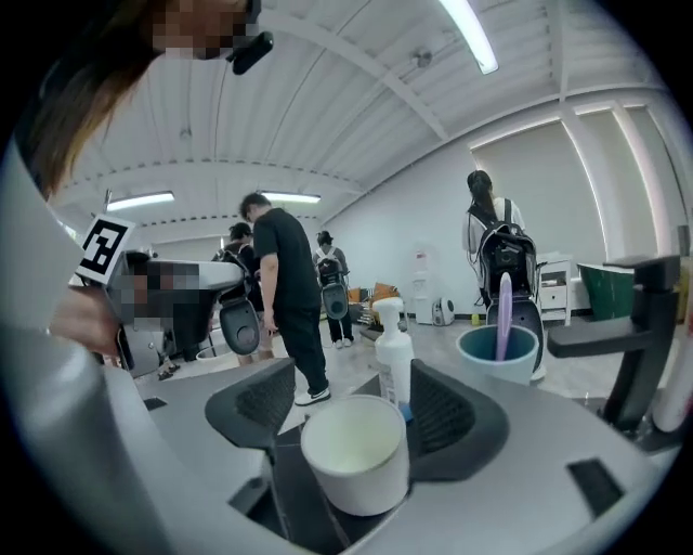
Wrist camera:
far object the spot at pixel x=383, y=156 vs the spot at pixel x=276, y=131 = spot at pixel x=383, y=156
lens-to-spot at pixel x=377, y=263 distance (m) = 3.85
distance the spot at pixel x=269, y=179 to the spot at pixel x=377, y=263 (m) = 2.85
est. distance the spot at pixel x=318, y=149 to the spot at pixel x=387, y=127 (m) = 1.11
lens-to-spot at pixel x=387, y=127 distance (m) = 1.92
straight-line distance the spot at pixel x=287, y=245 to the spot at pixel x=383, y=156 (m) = 2.80
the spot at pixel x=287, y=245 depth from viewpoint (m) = 1.07
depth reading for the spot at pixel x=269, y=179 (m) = 2.38
